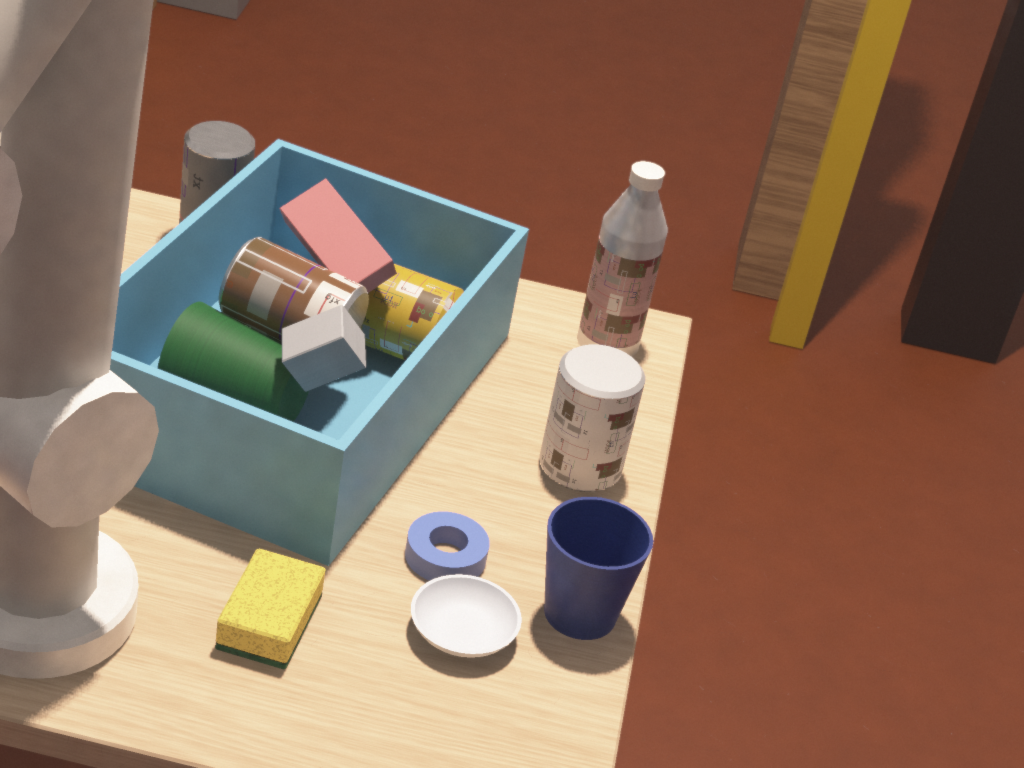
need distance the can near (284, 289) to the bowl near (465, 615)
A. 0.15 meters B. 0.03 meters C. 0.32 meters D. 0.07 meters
C
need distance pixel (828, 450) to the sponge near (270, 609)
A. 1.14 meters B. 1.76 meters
B
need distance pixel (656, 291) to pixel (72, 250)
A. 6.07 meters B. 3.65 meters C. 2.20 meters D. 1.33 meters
C
